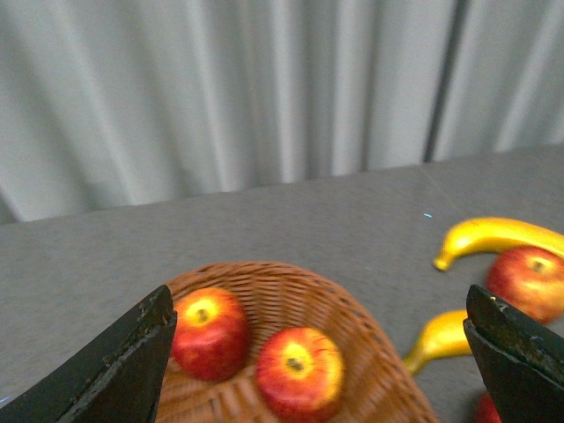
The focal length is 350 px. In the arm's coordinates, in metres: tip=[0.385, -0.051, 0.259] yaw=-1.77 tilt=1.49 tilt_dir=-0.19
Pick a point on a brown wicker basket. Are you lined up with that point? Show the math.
Brown wicker basket: at (280, 295)
Where the gripper would land if it went straight down: below the image
Error right in the image ≈ -0.018 m
Error up in the image ≈ 0.162 m
Image right, in the arm's axes = (cos(yaw), sin(yaw)) = (cos(-1.77), sin(-1.77)) = (-0.198, -0.980)
Image up, in the arm's axes = (-sin(yaw), cos(yaw)) = (0.980, -0.198)
Move = error right × image right + error up × image up = -0.018 × (-0.198, -0.980) + 0.162 × (0.980, -0.198) = (0.162, -0.014) m
Goal = tip + move = (0.385, -0.051) + (0.162, -0.014) = (0.547, -0.065) m
Distance to move = √(0.162² + (-0.014)²) = 0.163 m
Lined up (within 0.02 m)? 0.163 ≥ 0.02, so no
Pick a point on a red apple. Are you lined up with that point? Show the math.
Red apple: at (525, 275)
Where the gripper would land if it went straight down: below the image
Error right in the image ≈ 0.208 m
Error up in the image ≈ 0.162 m
Image right, in the arm's axes = (cos(yaw), sin(yaw)) = (cos(-1.77), sin(-1.77)) = (-0.198, -0.980)
Image up, in the arm's axes = (-sin(yaw), cos(yaw)) = (0.980, -0.198)
Move = error right × image right + error up × image up = 0.208 × (-0.198, -0.980) + 0.162 × (0.980, -0.198) = (0.118, -0.236) m
Goal = tip + move = (0.385, -0.051) + (0.118, -0.236) = (0.503, -0.287) m
Distance to move = √(0.118² + (-0.236)²) = 0.264 m
Lined up (within 0.02 m)? 0.264 ≥ 0.02, so no
